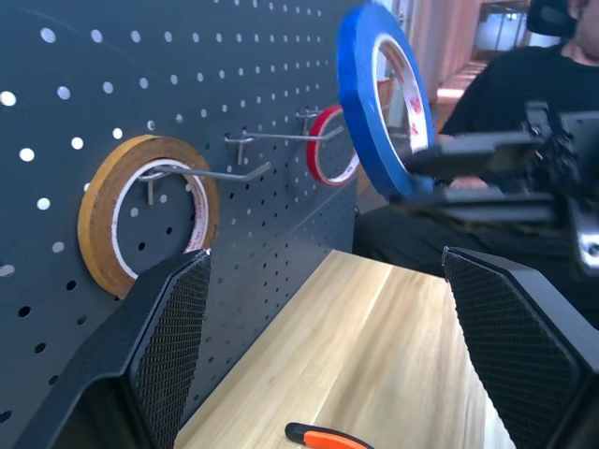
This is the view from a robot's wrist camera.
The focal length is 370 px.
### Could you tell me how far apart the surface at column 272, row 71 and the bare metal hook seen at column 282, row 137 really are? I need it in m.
Just about 0.059 metres.

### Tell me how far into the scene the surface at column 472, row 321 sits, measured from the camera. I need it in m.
About 0.092 metres from the camera.

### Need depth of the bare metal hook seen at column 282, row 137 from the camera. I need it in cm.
Its depth is about 34.6 centimetres.

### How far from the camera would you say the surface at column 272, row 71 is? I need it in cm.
I'd estimate 32.6 centimetres.

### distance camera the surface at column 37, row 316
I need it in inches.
Estimated at 7.2 inches.

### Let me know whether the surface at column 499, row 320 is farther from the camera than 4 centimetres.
Yes

